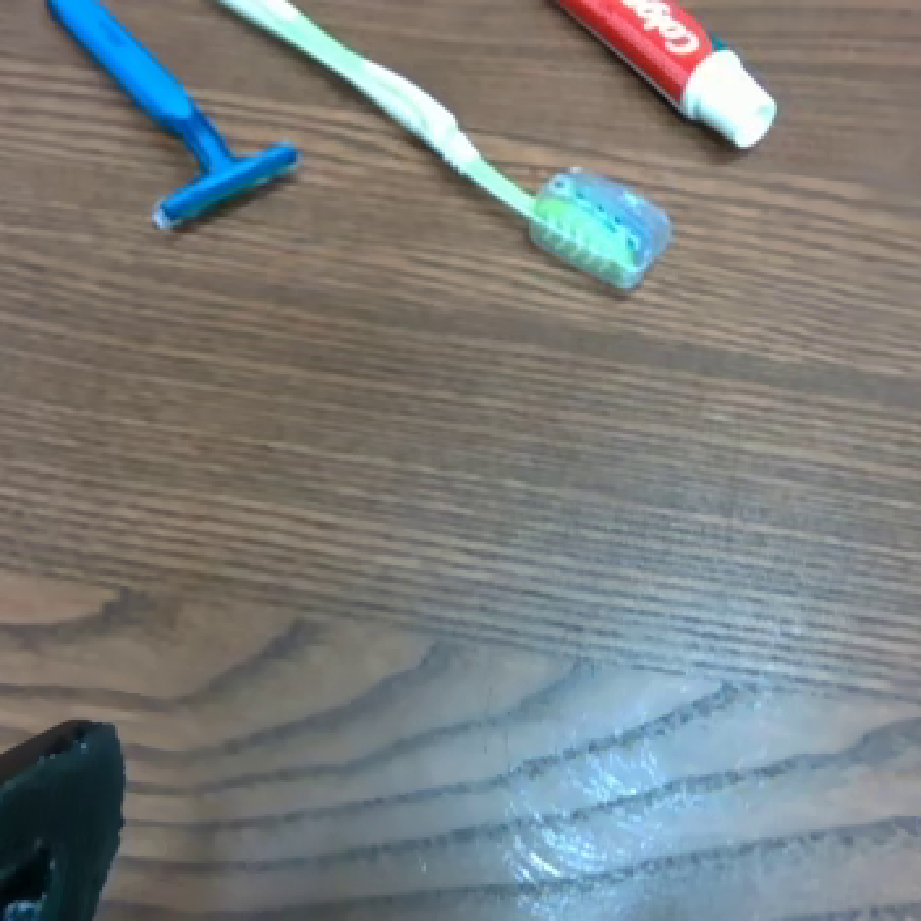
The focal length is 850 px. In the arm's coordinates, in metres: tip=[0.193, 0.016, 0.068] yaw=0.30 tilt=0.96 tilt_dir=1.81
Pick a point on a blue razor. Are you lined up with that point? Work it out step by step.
Blue razor: at (231, 173)
Going straight down, the gripper lands at: (475, 845)
Gap right in the picture ~ -0.073 m
Gap up in the picture ~ 0.164 m
Picture right, in the arm's axes = (cos(yaw), sin(yaw)) = (cos(0.30), sin(0.30)) = (0.955, 0.296)
Picture up, in the arm's axes = (-sin(yaw), cos(yaw)) = (-0.296, 0.955)
Move = gap right * picture right + gap up * picture up = -0.073 * (0.955, 0.296) + 0.164 * (-0.296, 0.955) = (-0.118, 0.135) m
Goal = tip + move = (0.193, 0.016) + (-0.118, 0.135) = (0.075, 0.151) m
Distance to move = sqrt((-0.118)**2 + 0.135**2) = 0.179 m
Lined up (within 0.02 m)? 0.179 >= 0.02, so no
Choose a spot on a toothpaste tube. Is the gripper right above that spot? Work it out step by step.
Toothpaste tube: at (650, 37)
Going straight down, the gripper lands at: (475, 845)
Gap right in the picture ~ 0.045 m
Gap up in the picture ~ 0.231 m
Picture right, in the arm's axes = (cos(yaw), sin(yaw)) = (cos(0.30), sin(0.30)) = (0.955, 0.296)
Picture up, in the arm's axes = (-sin(yaw), cos(yaw)) = (-0.296, 0.955)
Move = gap right * picture right + gap up * picture up = 0.045 * (0.955, 0.296) + 0.231 * (-0.296, 0.955) = (-0.025, 0.234) m
Goal = tip + move = (0.193, 0.016) + (-0.025, 0.234) = (0.168, 0.250) m
Distance to move = sqrt((-0.025)**2 + 0.234**2) = 0.235 m
Lined up (within 0.02 m)? 0.235 >= 0.02, so no
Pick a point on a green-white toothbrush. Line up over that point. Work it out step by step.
Green-white toothbrush: at (597, 223)
Going straight down, the gripper lands at: (475, 845)
Gap right in the picture ~ 0.026 m
Gap up in the picture ~ 0.153 m
Picture right, in the arm's axes = (cos(yaw), sin(yaw)) = (cos(0.30), sin(0.30)) = (0.955, 0.296)
Picture up, in the arm's axes = (-sin(yaw), cos(yaw)) = (-0.296, 0.955)
Move = gap right * picture right + gap up * picture up = 0.026 * (0.955, 0.296) + 0.153 * (-0.296, 0.955) = (-0.020, 0.154) m
Goal = tip + move = (0.193, 0.016) + (-0.020, 0.154) = (0.173, 0.170) m
Distance to move = sqrt((-0.020)**2 + 0.154**2) = 0.155 m
Lined up already (within 0.02 m)? 0.155 >= 0.02, so no
